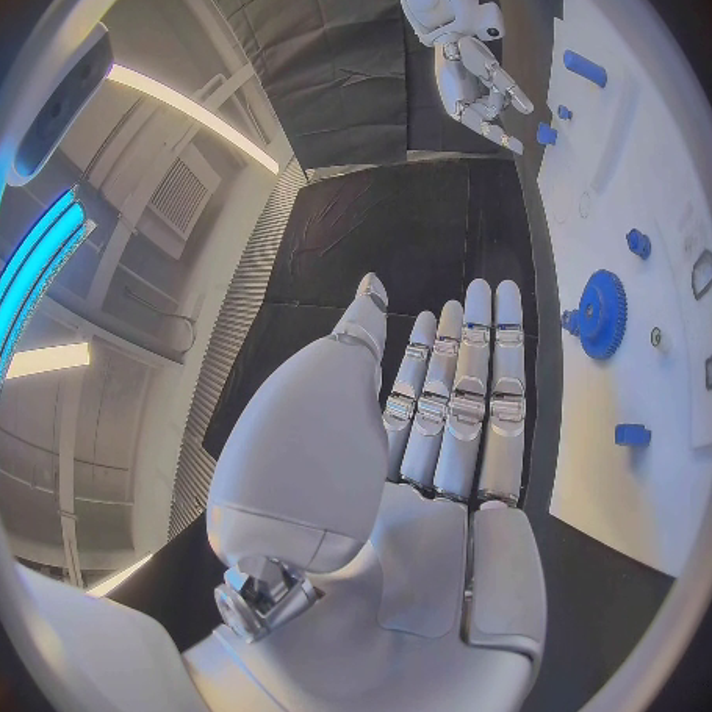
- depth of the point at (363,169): 116.3 centimeters
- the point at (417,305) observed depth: 77.0 centimeters
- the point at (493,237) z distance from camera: 70.6 centimeters
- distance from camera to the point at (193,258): 154.0 centimeters
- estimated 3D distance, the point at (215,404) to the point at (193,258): 119.1 centimeters
